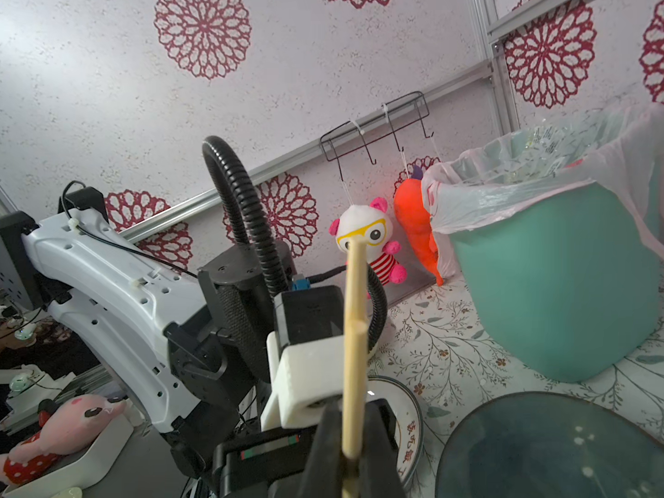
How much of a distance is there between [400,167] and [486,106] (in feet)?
0.830

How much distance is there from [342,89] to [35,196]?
629mm

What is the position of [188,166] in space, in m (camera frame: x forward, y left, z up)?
(0.647, 0.291, 0.157)

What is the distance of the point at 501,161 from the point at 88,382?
1347mm

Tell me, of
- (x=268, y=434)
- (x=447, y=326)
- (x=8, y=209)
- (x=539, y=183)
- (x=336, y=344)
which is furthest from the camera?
(x=8, y=209)

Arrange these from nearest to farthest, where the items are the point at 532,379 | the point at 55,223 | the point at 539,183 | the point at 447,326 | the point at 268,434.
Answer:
1. the point at 268,434
2. the point at 539,183
3. the point at 55,223
4. the point at 532,379
5. the point at 447,326

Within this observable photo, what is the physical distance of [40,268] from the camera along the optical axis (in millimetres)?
362

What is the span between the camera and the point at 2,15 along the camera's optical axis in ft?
1.802

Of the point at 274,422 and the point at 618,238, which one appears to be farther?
the point at 618,238

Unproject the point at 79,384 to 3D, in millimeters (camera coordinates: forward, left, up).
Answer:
(1103, 858, -432)

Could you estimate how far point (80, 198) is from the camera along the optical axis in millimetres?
381

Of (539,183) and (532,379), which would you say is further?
(532,379)

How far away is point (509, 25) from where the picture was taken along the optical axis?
1.970 feet

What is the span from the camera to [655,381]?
32.3cm

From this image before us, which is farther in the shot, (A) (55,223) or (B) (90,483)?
(B) (90,483)

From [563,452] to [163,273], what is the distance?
17.80 inches

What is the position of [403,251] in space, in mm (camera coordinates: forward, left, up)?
(687, -166, -5)

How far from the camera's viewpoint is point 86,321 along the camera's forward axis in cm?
38.8

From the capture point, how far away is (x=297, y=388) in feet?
0.369

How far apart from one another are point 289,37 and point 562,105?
560 mm

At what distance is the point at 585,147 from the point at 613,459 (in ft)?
1.021

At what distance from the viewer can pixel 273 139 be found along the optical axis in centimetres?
65.9

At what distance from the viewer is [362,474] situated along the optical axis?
0.069m
